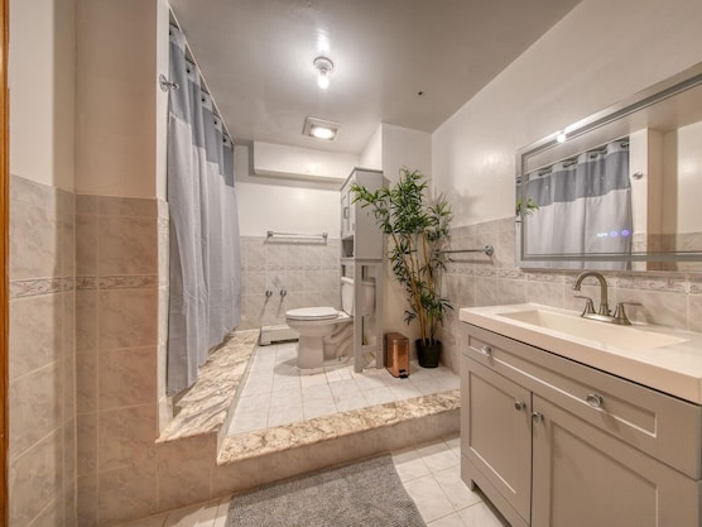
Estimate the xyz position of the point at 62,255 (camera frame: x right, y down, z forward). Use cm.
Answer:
(-108, -3, 109)

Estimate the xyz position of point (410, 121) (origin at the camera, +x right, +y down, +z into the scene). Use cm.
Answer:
(56, -127, 230)

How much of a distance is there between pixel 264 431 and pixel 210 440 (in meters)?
0.29

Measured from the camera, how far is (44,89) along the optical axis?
1005 millimetres

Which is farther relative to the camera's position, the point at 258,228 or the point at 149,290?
the point at 258,228

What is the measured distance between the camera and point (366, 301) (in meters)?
2.29

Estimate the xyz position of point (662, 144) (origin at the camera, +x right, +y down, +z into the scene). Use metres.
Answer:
(1.21, -0.46, 0.90)

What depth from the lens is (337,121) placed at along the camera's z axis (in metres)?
2.39

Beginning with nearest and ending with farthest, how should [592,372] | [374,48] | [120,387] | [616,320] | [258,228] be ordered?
[592,372] < [616,320] < [120,387] < [374,48] < [258,228]

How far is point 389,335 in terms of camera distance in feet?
7.28

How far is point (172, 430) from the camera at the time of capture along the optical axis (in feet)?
4.15

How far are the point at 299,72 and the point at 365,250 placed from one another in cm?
134

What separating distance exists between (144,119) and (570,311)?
7.01 ft

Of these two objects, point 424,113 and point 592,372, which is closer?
point 592,372

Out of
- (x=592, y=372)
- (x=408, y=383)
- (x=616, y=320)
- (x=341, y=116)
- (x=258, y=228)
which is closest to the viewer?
(x=592, y=372)

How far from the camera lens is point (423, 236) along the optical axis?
232cm

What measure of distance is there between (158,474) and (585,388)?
1678mm

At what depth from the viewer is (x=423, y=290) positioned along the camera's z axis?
7.65 ft

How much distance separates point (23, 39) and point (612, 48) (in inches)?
87.5

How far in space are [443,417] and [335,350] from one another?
115 centimetres

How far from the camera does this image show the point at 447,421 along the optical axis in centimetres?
154

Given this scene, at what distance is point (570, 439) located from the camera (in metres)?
0.73

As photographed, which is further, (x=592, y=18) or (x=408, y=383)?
(x=408, y=383)
